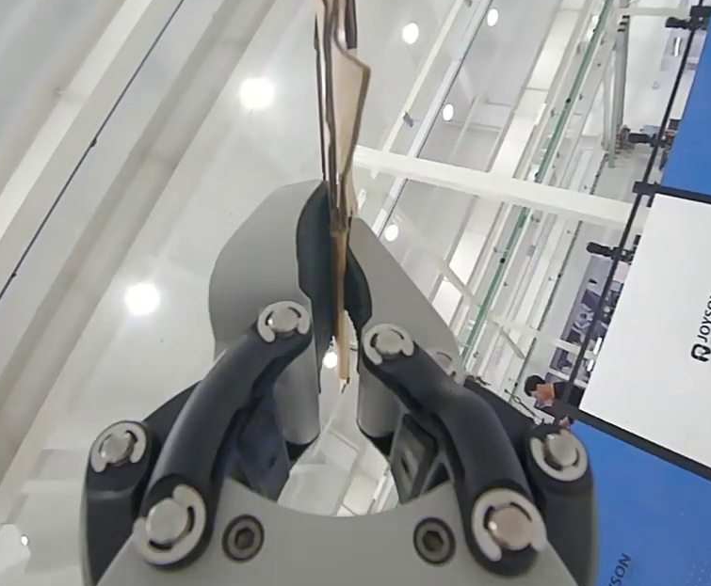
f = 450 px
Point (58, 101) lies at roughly 5.15 m from the camera.
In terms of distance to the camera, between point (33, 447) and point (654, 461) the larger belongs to point (33, 447).
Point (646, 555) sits 2.22 m from the camera.
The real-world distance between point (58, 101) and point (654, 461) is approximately 6.73 m.
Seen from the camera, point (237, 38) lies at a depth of 5.93 m.
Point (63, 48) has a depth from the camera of 5.25 m.
